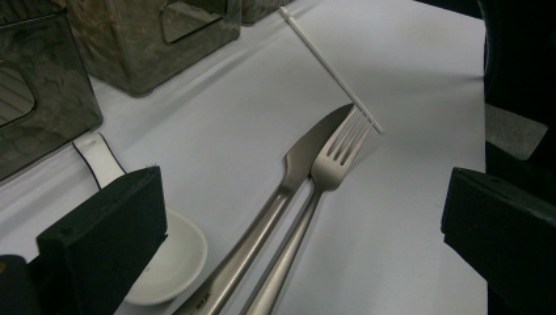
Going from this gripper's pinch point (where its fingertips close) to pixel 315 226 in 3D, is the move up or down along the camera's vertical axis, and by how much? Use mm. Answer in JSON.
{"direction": "down", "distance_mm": 34}

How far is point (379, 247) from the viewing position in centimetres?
16.7

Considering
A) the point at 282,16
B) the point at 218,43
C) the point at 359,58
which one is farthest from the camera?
the point at 282,16

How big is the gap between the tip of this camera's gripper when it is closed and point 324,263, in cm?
6.8

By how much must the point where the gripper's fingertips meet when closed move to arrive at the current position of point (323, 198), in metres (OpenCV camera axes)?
(0.020, 0.019, 0.071)

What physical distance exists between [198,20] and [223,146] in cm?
12.0

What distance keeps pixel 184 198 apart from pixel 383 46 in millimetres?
303

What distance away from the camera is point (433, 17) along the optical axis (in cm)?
44.3

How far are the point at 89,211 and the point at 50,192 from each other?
135mm

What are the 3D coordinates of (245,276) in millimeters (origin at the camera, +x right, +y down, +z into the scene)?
(-17, 61, 146)

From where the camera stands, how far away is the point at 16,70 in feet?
0.467

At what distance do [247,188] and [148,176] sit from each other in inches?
4.25

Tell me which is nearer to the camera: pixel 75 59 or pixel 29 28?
pixel 29 28

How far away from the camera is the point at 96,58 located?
216 mm

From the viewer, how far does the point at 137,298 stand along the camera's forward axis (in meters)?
0.127

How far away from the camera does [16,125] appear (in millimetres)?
153

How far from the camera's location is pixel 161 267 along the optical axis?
5.63 inches

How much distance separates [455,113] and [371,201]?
6.06 inches

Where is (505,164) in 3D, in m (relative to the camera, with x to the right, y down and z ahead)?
(0.274, 0.009, 0.341)

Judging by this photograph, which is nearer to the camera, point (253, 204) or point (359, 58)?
point (253, 204)

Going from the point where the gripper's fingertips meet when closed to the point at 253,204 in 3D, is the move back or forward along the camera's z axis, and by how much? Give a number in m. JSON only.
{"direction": "forward", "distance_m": 0.062}

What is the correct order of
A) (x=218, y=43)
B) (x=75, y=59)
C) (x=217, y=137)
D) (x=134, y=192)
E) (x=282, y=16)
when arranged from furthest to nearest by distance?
(x=282, y=16) → (x=218, y=43) → (x=217, y=137) → (x=75, y=59) → (x=134, y=192)

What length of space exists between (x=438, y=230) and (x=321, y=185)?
0.079m

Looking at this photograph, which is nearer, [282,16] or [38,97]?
[38,97]

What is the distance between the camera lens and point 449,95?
293mm

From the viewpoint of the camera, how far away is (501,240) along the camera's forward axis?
0.220ft

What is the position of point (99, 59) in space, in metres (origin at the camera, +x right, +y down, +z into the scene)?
(-0.137, -0.075, 0.216)
